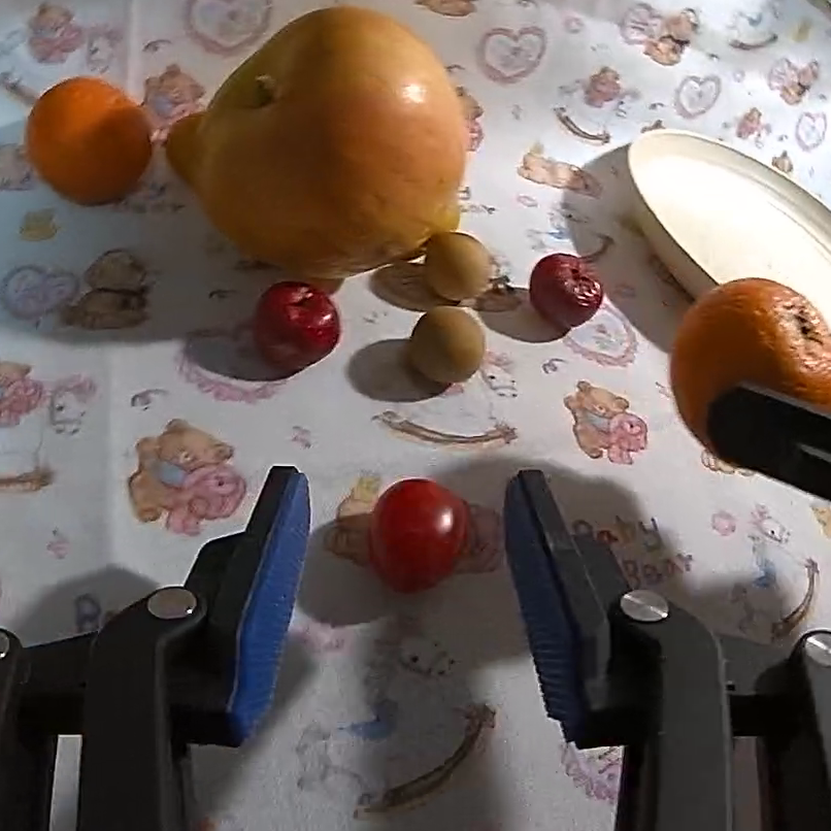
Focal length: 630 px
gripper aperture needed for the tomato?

2.3 centimetres

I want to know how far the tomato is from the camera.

14.0 centimetres

